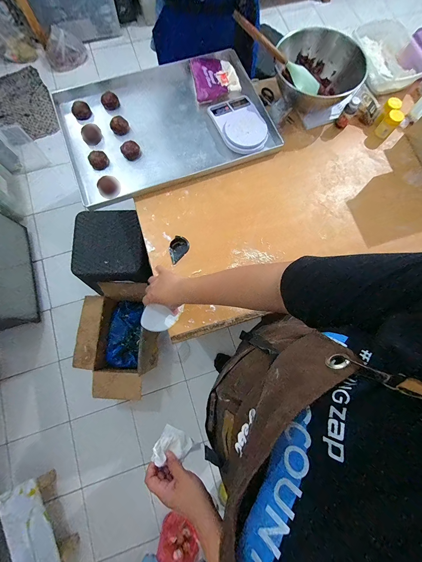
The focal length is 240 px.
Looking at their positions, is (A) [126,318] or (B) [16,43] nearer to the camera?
(A) [126,318]

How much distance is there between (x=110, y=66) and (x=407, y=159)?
192.7 cm

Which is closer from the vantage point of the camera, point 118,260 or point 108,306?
point 118,260

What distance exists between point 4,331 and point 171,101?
1267 millimetres

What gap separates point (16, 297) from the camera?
1.18 metres

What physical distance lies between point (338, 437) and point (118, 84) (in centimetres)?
98.9

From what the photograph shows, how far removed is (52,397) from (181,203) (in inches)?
46.47

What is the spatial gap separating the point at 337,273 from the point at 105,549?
151.1 cm

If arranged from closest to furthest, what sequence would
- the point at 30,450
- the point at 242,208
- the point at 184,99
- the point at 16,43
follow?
the point at 242,208
the point at 184,99
the point at 30,450
the point at 16,43

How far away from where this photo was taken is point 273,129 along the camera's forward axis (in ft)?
2.29

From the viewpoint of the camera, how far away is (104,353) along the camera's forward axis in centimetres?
105.4

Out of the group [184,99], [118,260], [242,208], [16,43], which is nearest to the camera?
[242,208]

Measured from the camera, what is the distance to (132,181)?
67.7 centimetres

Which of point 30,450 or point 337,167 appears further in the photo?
point 30,450

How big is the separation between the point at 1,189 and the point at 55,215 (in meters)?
0.26

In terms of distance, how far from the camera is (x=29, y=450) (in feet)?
3.62

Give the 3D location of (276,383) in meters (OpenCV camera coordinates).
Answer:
(0.065, 0.101, 0.236)

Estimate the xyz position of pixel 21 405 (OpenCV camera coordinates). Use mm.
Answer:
(-897, 588, 1131)

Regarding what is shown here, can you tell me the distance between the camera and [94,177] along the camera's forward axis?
666 millimetres

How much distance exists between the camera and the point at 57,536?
3.182 feet

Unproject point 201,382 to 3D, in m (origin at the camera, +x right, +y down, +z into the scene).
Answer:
(-0.046, 0.511, 1.210)

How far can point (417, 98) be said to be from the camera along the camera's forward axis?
0.73 meters

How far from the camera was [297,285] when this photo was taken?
33.3 cm
